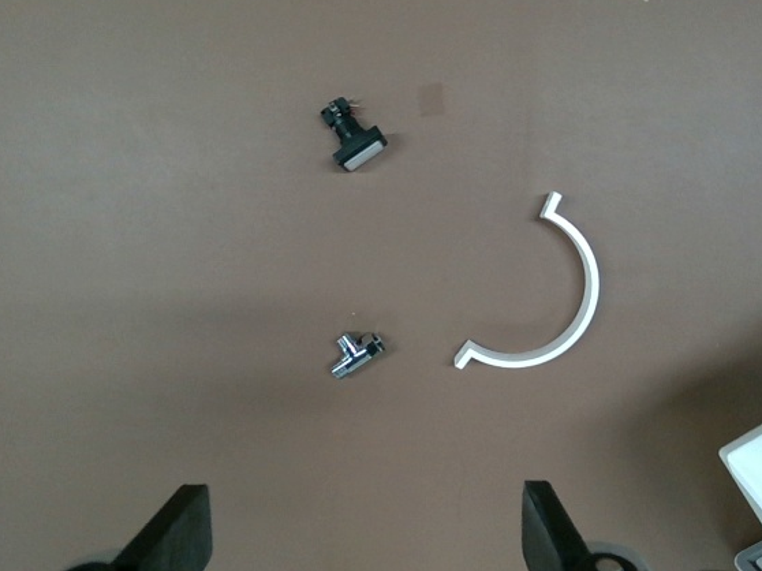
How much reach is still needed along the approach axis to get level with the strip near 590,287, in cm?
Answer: 34.9 cm.
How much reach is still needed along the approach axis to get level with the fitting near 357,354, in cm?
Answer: 36.6 cm.
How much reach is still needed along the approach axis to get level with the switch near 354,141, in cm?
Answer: 34.1 cm.
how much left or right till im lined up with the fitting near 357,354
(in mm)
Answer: Left by 36 mm.
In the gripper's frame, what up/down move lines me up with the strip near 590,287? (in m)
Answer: Up by 0.038 m.
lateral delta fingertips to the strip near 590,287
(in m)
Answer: Right by 0.190 m.
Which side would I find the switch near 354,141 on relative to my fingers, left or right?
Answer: Left.
